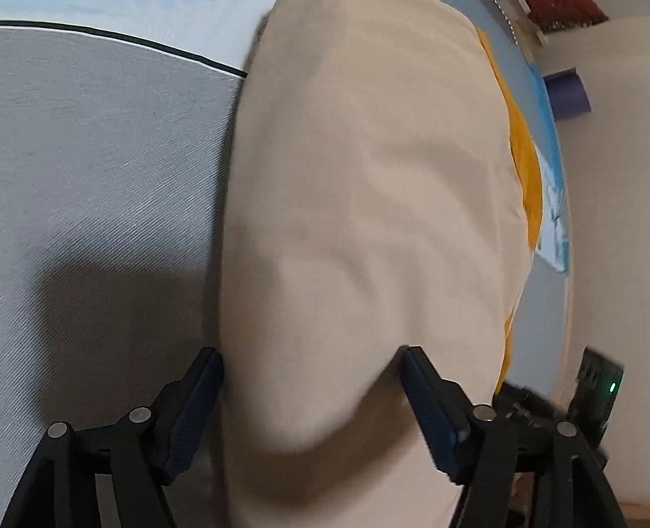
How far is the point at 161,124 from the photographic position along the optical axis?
0.112 m

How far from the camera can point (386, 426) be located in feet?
0.374

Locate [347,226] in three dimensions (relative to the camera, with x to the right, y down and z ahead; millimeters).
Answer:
(8, -13, 110)

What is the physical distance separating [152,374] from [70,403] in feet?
0.135

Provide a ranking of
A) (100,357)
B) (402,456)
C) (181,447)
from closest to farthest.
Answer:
1. (181,447)
2. (100,357)
3. (402,456)

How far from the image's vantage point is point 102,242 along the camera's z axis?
9.9cm

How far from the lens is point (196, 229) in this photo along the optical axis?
0.125m

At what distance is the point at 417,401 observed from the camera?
0.097 m

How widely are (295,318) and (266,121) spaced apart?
0.081m

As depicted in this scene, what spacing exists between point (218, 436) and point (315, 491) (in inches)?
2.14

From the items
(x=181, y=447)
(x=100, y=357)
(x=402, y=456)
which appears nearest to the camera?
(x=181, y=447)

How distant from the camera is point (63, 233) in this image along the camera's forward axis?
0.087 metres

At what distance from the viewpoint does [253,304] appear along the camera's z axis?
0.344ft

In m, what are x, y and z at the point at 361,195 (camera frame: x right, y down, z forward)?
(0.014, -0.025, 0.113)

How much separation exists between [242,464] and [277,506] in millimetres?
24

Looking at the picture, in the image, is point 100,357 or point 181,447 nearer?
point 181,447

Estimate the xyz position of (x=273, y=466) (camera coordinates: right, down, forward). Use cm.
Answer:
(-1.9, 7.8, 10.0)

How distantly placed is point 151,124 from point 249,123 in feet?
0.144

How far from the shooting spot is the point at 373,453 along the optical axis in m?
0.111

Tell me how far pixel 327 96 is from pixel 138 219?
0.301 ft

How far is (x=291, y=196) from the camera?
10.9 cm

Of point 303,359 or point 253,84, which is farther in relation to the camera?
point 253,84
